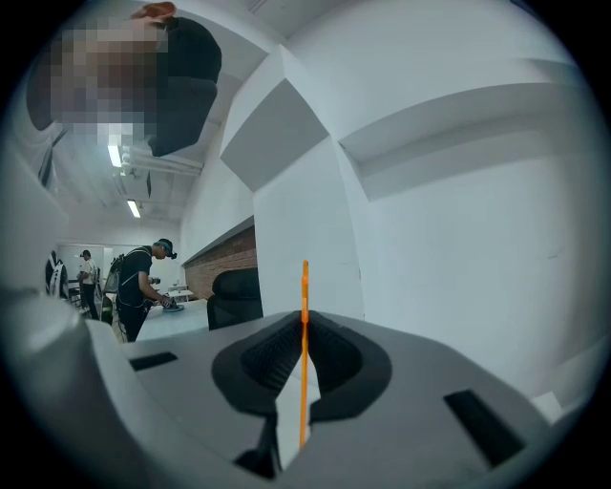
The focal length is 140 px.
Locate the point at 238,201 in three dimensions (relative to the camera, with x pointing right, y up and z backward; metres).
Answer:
(-0.405, 0.252, -0.811)

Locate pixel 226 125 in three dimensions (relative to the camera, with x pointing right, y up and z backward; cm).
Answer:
(-35.6, 53.8, -50.0)

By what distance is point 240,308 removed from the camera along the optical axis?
703 millimetres

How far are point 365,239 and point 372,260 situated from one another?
0.063 metres

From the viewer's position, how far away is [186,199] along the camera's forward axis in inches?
122.13

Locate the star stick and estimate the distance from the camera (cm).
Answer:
[305, 287], 12.0 cm

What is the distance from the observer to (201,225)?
150.8 centimetres

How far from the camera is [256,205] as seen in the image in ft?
1.845

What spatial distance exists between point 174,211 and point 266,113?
16.504ft

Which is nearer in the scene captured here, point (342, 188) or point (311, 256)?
point (342, 188)

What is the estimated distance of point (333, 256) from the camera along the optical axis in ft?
1.047

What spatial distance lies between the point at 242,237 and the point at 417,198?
1.044m

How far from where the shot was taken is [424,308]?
31.5 centimetres

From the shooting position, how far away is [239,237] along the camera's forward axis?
1075mm

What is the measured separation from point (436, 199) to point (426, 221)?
2.73 inches

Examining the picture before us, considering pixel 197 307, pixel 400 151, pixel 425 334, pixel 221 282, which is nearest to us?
pixel 425 334

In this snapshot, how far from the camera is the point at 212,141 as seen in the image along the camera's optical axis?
5.508ft

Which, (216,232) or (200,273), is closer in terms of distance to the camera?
(216,232)
